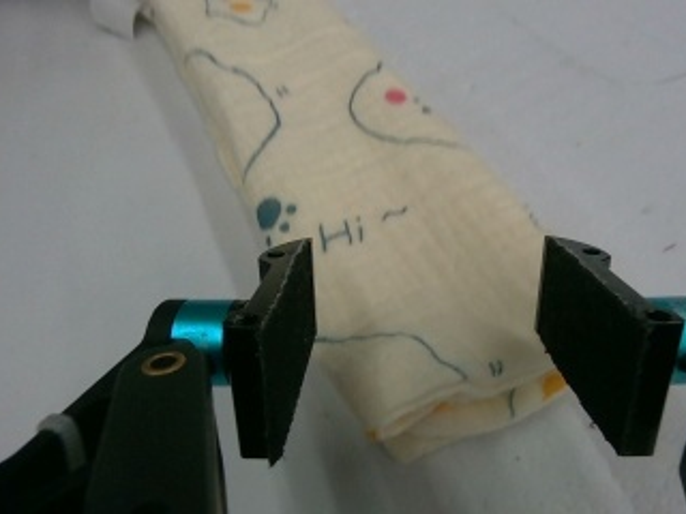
Camera distance of pixel (491, 446)?
Roughly 11.0cm.
Tell me how far it is between pixel (579, 215) and pixel (106, 277).
Roughly 15.7cm.
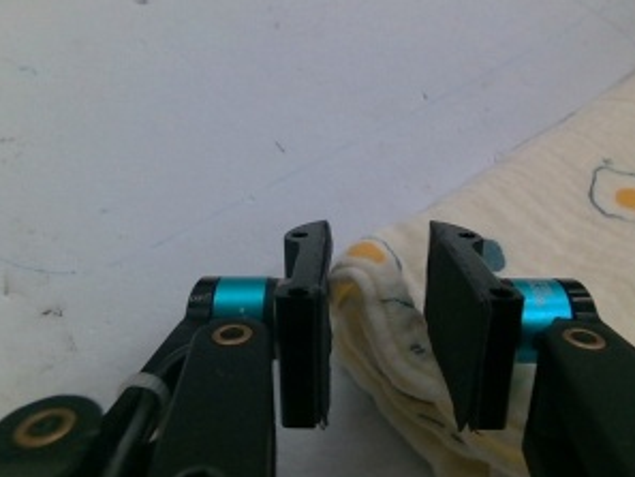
Camera distance of pixel (285, 354)?
Roughly 7.3cm.
Tell me how far it is between pixel (285, 354) and pixel (214, 45).
Roughly 15.7cm.
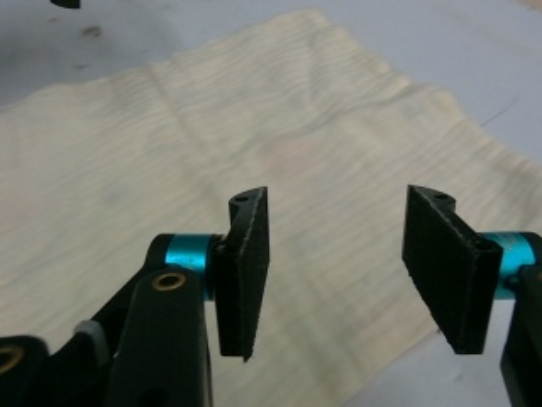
Camera distance of pixel (437, 258)?
Roughly 8.3cm.
Tell me how far it is between pixel (197, 112) and pixel (92, 353).
Roughly 22.6cm.
